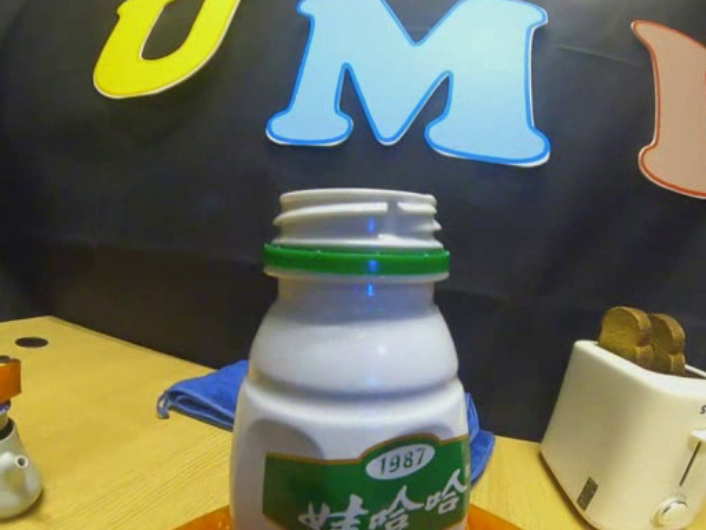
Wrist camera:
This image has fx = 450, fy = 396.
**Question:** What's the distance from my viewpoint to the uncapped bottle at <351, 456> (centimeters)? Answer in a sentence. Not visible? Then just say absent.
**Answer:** The image puts the uncapped bottle at <351, 456> at a depth of 7.2 centimetres.

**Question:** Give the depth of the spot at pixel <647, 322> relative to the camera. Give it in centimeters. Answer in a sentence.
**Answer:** The distance from the camera to the spot at pixel <647, 322> comes out to 33.9 centimetres.

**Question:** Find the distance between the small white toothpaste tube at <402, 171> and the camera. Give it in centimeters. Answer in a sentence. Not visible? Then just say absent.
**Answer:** absent

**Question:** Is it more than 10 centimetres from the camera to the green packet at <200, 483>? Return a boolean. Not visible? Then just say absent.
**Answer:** absent

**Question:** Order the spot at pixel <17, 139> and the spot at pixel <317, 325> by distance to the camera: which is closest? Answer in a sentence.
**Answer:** Comparing the spot at pixel <17, 139> with the spot at pixel <317, 325>, the nearer to the camera is the spot at pixel <317, 325>.

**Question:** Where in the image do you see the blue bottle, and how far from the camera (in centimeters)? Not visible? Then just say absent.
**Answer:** absent

